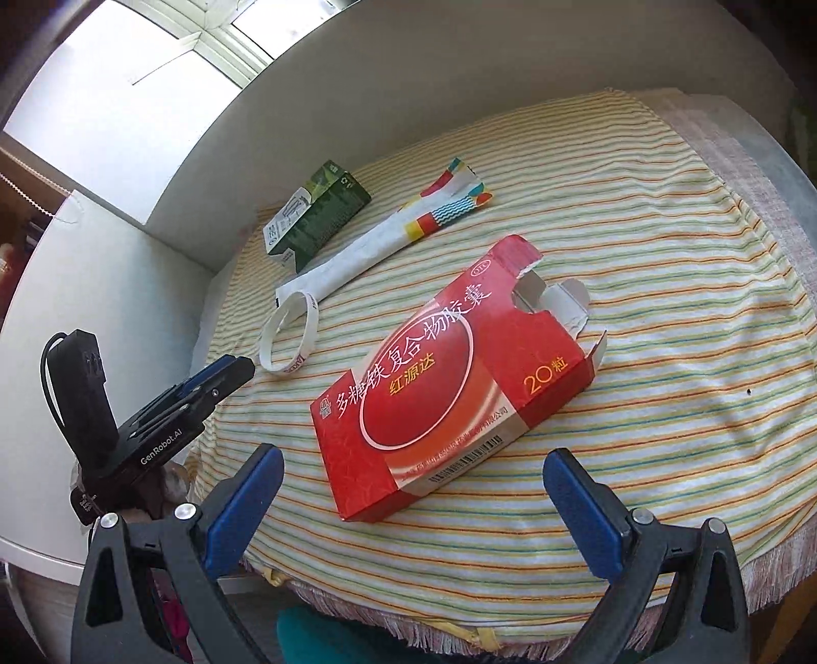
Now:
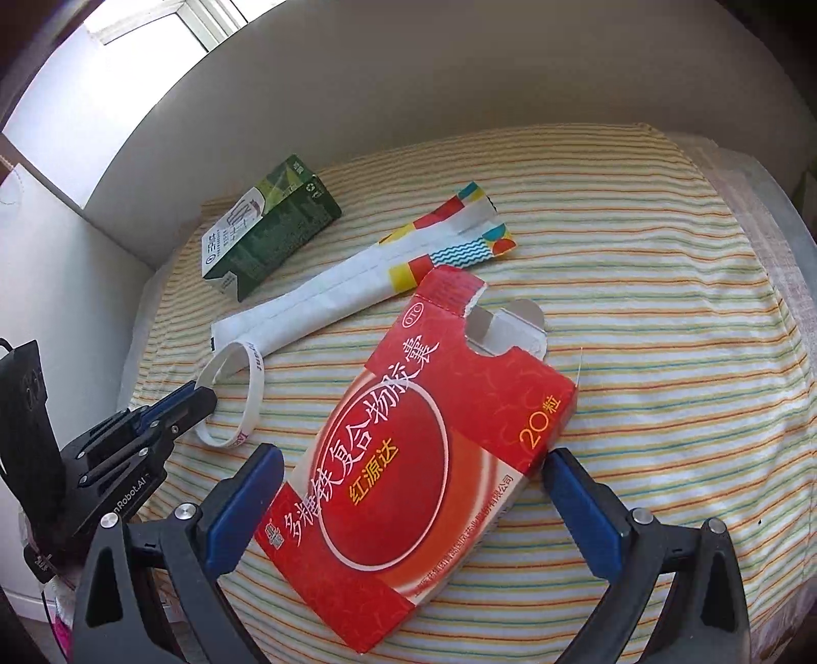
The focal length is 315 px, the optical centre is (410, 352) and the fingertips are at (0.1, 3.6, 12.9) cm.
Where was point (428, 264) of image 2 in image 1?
[431, 219]
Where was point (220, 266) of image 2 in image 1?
[281, 244]
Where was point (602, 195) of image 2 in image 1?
[565, 149]
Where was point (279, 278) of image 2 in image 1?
[327, 250]
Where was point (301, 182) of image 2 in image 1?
[336, 177]
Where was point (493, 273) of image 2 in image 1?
[476, 217]
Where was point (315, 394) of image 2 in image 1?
[358, 318]
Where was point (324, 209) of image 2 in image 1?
[356, 195]
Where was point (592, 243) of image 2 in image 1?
[554, 184]
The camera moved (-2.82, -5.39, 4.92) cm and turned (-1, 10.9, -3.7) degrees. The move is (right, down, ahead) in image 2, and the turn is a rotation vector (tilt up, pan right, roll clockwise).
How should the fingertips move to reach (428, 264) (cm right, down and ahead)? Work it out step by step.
In image 1: (431, 219)
Lens distortion: too large to triangulate
Estimated depth ≈ 16.0 cm
Right of the camera = (x − centre x) × depth ÷ focal length = (428 − 410) × 16.0 ÷ 315 = 0.9 cm
Down from the camera = (y − centre y) × depth ÷ focal length = (264 − 352) × 16.0 ÷ 315 = -4.5 cm
From the fingertips = (right, down, depth) − fingertips = (0.9, -4.5, 16.0) − (0.1, 3.6, 12.9) = (0.8, -8.1, 3.1) cm
Between the fingers? no
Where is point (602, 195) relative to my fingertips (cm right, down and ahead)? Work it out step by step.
In image 1: (565, 149)
Lens distortion: noticeable, but triangulation still works here
With the camera's turn undone = (565, 149) rotated by (1, -10.9, 3.7) degrees = (509, 164)
Shift in x = 509 − 602 = -93 px
Pixels from centre = 509 − 410 = 99 px
Depth = (focal length × move right − pixels from centre × move ahead) ÷ shift = (315 × (-2.82) − 99 × 4.92) ÷ (-93) = (-888.3 − 487.08) ÷ (-93) = -1375.38 ÷ (-93) = 14.8 cm
Right of the camera ≈ 11.7 cm
Down from the camera ≈ -9.6 cm
From the fingertips = (right, down, depth) − fingertips = (11.7, -9.6, 14.8) − (0.1, 3.6, 12.9) = (11.6, -13.2, 1.9) cm
Between the fingers? no
